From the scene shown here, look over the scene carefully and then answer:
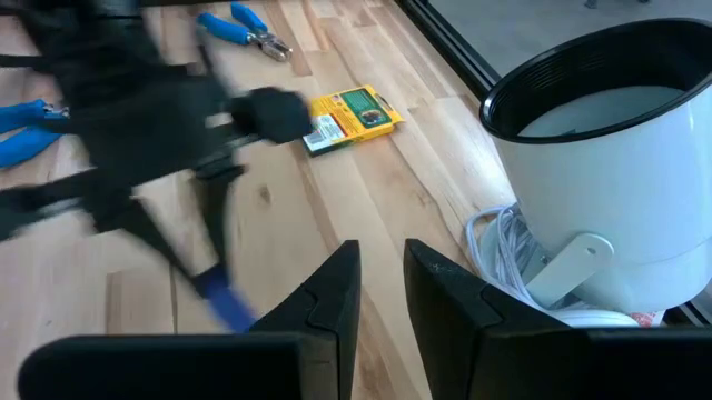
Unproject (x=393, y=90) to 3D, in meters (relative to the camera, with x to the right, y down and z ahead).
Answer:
(0.048, -0.131, 0.446)

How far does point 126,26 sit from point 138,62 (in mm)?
19

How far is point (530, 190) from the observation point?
0.203 meters

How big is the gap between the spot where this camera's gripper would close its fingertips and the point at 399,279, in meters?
0.195

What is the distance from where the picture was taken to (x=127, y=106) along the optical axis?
0.150 m

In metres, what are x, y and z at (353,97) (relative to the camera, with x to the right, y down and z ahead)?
(-0.001, -0.114, 0.414)

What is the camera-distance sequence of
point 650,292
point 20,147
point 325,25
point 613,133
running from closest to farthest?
point 613,133
point 650,292
point 20,147
point 325,25

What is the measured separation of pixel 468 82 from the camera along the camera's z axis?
46.3 centimetres

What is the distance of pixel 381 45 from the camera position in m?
0.508

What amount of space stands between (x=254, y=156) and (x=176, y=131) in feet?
0.652

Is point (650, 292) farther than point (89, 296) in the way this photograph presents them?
No

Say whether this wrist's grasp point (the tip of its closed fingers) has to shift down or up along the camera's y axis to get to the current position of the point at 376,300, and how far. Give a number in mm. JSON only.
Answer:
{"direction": "down", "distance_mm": 62}

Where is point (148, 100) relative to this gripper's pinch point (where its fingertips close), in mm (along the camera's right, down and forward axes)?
(-97, -59, 42)

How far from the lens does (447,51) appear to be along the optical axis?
19.56 inches

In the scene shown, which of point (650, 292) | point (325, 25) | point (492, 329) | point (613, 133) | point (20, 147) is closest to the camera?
point (492, 329)

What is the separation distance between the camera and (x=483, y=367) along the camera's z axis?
0.062 meters

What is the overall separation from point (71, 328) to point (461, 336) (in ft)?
0.939

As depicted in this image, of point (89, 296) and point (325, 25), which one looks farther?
point (325, 25)

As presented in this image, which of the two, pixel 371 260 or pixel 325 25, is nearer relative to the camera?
pixel 371 260

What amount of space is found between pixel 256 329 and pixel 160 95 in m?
0.131

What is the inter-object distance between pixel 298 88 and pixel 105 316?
29.8 cm

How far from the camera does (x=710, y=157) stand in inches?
6.38

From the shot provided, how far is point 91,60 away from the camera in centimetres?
16.9

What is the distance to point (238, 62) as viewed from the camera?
44.9 centimetres

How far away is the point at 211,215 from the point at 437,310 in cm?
18.2

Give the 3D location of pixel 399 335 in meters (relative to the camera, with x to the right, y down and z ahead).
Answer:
(0.034, 0.103, 0.270)

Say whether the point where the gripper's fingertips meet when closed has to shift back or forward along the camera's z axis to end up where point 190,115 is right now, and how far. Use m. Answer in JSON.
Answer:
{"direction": "forward", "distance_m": 0.051}
